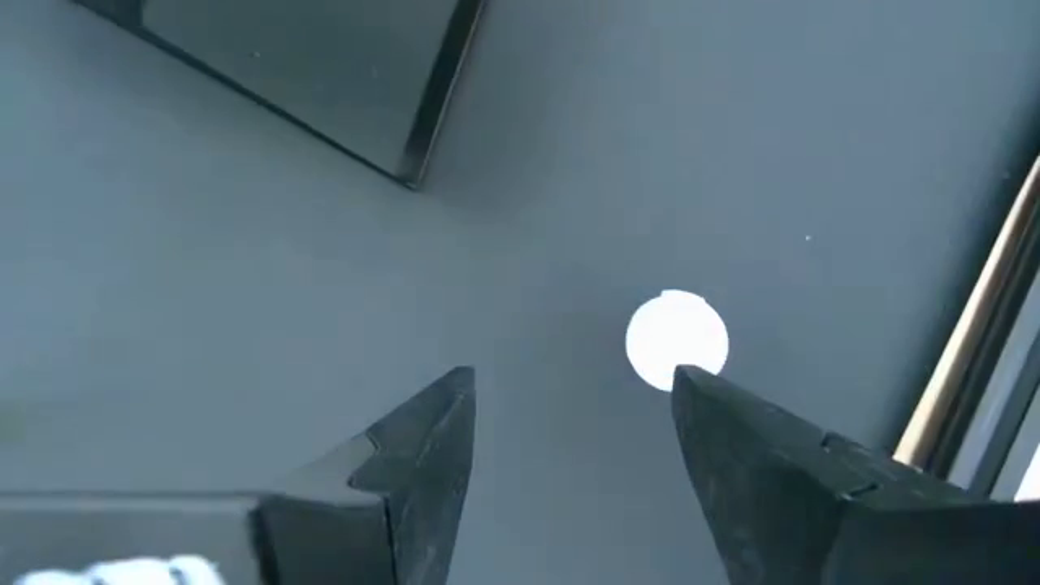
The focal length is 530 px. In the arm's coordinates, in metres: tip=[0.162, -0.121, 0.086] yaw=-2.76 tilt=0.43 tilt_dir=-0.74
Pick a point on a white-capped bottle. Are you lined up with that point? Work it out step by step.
White-capped bottle: at (678, 338)
Going straight down, the gripper lands at: (599, 348)
Gap right in the image ≈ 0.025 m
Gap up in the image ≈ 0.007 m
Image right, in the arm's axes = (cos(yaw), sin(yaw)) = (cos(-2.76), sin(-2.76)) = (-0.928, -0.372)
Image up, in the arm's axes = (-sin(yaw), cos(yaw)) = (0.372, -0.928)
Move = gap right × image right + gap up × image up = 0.025 × (-0.928, -0.372) + 0.007 × (0.372, -0.928) = (-0.021, -0.016) m
Target = tip + move = (0.162, -0.121) + (-0.021, -0.016) = (0.141, -0.137) m
Distance to move = √((-0.021)² + (-0.016)²) = 0.026 m
Lined up (within 0.02 m)? 0.026 ≥ 0.02, so no
